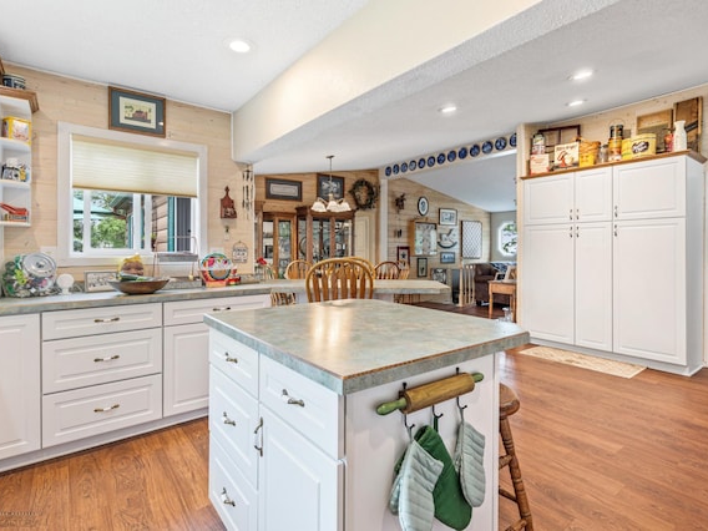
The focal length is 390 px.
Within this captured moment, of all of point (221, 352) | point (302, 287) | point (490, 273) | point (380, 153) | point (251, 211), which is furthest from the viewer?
point (490, 273)

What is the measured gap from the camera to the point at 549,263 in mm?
4438

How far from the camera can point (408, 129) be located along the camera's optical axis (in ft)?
15.8

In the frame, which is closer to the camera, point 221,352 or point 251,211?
point 221,352

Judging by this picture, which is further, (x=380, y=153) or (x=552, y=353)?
(x=380, y=153)

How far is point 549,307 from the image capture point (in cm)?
444

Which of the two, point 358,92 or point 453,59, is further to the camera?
point 358,92

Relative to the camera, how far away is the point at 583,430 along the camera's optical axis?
2432 mm

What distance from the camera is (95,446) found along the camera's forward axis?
234cm

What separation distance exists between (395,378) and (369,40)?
181 centimetres

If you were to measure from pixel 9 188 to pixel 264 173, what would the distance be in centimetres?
436

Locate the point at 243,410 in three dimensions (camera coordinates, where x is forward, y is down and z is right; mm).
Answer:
(1348, 499, -378)

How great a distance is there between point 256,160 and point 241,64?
94 cm

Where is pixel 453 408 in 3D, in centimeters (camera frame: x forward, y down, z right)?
(111, 41, 28)

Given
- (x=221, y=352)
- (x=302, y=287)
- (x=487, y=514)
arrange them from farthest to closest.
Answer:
(x=302, y=287) > (x=221, y=352) > (x=487, y=514)

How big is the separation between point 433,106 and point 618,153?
1.93m

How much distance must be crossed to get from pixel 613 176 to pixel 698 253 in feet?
3.46

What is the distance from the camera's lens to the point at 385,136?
5.09 metres

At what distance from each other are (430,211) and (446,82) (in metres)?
5.60

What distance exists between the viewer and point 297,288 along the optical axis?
2.83 metres

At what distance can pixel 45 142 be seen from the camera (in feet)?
8.87

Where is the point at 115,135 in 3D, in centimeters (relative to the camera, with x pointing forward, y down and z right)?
(295, -97, -178)

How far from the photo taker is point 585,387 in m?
3.21
